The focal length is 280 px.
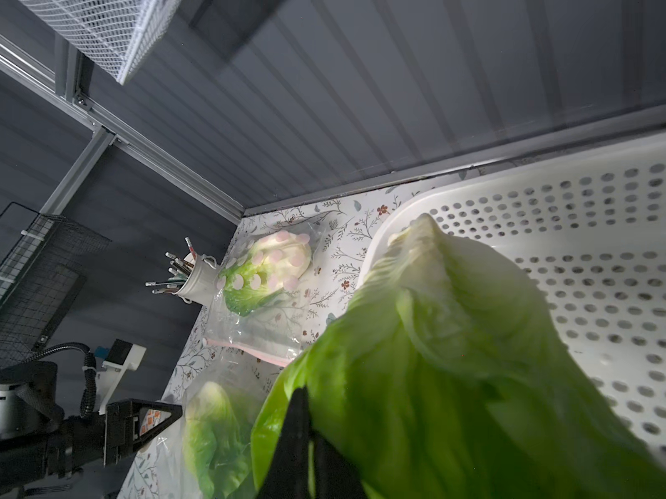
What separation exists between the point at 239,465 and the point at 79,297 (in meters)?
0.554

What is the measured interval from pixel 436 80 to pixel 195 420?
1.647 ft

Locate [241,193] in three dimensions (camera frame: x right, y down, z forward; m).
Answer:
(-0.257, -0.147, 0.763)

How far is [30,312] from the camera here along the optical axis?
1.669 feet

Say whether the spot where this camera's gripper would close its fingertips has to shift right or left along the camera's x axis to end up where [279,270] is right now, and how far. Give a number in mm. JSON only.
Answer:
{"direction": "left", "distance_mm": 83}

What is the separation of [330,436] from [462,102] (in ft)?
1.239

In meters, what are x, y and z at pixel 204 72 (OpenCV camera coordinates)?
(-0.202, -0.259, 0.421)

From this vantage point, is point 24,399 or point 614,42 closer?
point 614,42

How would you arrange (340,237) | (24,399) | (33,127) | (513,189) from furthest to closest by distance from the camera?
(33,127)
(340,237)
(24,399)
(513,189)

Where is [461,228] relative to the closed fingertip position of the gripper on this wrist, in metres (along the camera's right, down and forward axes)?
(0.139, -0.070, 0.206)

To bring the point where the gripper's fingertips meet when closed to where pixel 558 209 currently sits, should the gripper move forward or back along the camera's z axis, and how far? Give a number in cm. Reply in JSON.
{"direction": "forward", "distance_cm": 15.2}

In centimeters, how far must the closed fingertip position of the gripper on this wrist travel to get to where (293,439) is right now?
2.7

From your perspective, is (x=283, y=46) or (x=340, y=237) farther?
(x=340, y=237)

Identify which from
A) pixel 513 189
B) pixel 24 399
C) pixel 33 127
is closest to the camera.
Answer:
pixel 513 189

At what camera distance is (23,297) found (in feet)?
1.700

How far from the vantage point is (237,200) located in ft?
2.685

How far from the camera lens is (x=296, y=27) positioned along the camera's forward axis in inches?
12.68

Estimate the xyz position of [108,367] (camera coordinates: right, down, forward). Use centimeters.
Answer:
(-32.4, 15.9, 38.5)

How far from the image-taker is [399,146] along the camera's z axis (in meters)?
0.437

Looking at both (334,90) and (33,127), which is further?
(33,127)

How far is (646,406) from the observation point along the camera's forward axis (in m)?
0.202

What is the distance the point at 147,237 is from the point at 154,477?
1.595 feet

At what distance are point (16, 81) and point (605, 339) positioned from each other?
96.9 centimetres

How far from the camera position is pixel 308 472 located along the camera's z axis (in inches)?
2.53

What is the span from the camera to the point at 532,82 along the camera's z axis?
0.996ft

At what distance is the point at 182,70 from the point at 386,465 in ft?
1.795

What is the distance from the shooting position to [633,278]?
0.232 m
